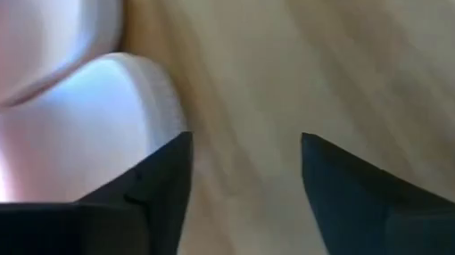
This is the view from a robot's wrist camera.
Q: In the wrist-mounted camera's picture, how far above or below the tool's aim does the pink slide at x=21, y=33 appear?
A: up by 1.2in
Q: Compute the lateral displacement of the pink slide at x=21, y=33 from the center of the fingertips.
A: left by 5.9in
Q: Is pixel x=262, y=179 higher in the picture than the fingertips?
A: no
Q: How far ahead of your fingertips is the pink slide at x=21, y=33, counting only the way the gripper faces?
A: about 4.0in
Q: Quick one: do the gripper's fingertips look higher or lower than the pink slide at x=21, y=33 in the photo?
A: lower
